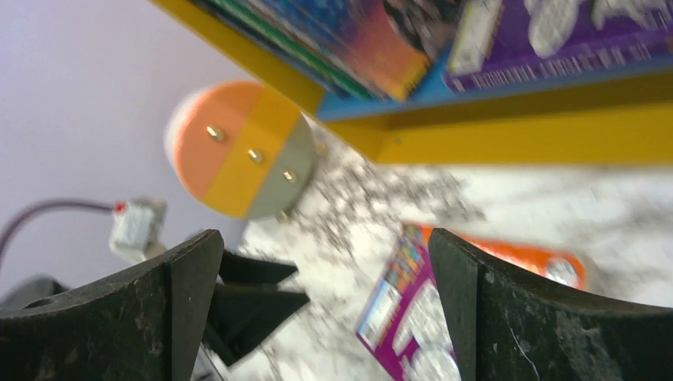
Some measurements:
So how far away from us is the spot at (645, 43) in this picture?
around 7.3 in
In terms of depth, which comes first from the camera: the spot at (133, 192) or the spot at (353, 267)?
the spot at (353, 267)
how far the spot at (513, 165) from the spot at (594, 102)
around 3.7 in
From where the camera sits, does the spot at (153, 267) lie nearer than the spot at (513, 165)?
yes
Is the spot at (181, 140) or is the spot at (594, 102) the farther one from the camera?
the spot at (181, 140)
